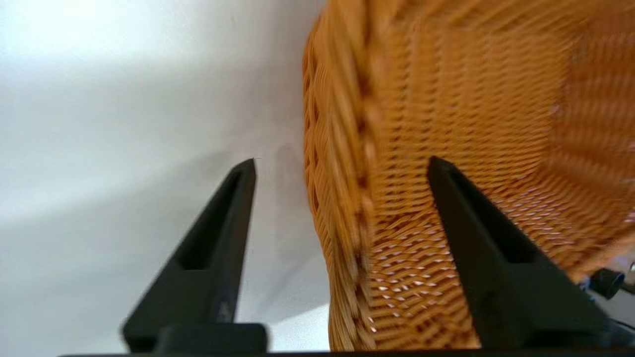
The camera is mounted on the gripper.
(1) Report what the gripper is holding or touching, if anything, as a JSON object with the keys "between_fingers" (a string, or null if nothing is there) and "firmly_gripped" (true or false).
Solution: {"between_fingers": "wall of an orange-brown woven basket", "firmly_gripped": false}
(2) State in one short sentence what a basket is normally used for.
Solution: A basket is normally used for holding, storing or carrying things.
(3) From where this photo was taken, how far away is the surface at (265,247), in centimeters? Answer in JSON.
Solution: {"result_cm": 19.4}
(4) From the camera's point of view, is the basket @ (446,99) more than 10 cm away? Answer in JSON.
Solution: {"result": true}
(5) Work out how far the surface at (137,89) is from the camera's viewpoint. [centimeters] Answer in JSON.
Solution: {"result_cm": 13.6}
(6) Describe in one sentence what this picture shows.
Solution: Two dark gripper fingers are positioned on either side of the wall of an orange-brown woven basket that sits on a white surface.
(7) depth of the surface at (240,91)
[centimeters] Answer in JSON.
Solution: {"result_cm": 15.8}
